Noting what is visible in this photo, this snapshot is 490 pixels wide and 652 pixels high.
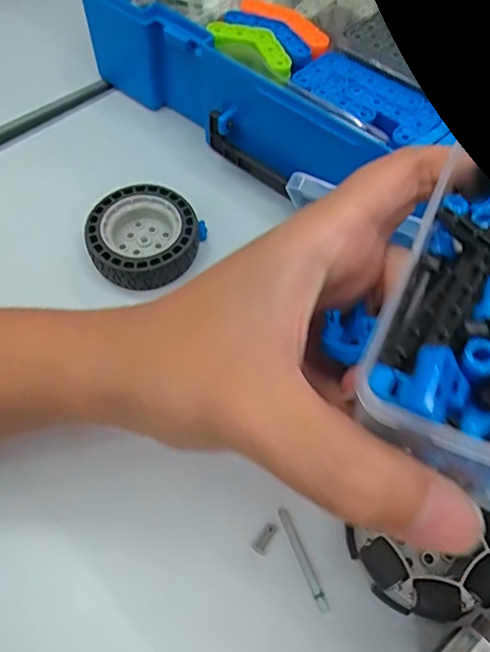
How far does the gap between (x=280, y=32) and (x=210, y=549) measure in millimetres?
265

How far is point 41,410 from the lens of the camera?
0.561 feet

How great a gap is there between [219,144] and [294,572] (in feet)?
0.759

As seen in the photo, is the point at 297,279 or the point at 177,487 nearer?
the point at 297,279

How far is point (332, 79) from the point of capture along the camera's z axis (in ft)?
0.901

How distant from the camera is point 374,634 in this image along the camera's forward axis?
209mm

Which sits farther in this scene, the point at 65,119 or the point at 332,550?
the point at 65,119

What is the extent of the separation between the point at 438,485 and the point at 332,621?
0.136 meters

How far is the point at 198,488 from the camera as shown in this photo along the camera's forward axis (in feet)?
0.763

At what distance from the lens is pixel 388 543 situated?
0.206 m

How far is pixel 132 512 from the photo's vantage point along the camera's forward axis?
9.01 inches

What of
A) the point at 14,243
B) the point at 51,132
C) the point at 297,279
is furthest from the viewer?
the point at 14,243

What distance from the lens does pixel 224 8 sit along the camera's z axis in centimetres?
30.1

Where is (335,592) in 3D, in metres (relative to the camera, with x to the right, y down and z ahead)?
(0.037, 0.110, 0.217)

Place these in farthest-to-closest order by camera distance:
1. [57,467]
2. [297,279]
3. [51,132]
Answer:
[51,132] → [57,467] → [297,279]

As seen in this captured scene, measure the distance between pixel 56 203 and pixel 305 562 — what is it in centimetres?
30.8

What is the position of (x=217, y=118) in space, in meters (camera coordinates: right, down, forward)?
(-0.015, -0.114, 0.292)

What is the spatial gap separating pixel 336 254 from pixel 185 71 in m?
0.221

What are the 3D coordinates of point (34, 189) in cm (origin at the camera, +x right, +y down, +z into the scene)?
(-14.9, -9.7, 37.3)

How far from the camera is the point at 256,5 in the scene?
0.301m

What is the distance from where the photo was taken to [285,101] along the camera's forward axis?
0.896 ft

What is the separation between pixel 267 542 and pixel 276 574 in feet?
0.043
